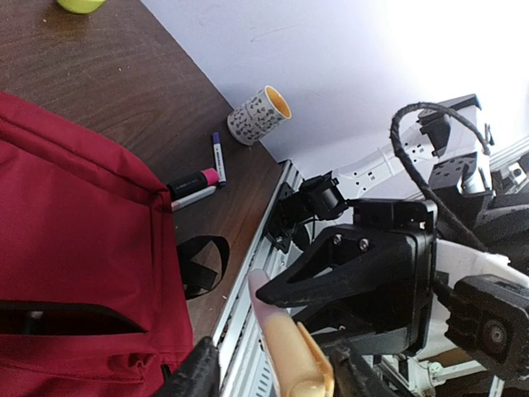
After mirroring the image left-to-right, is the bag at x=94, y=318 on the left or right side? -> right
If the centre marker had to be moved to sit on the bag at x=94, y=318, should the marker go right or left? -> left
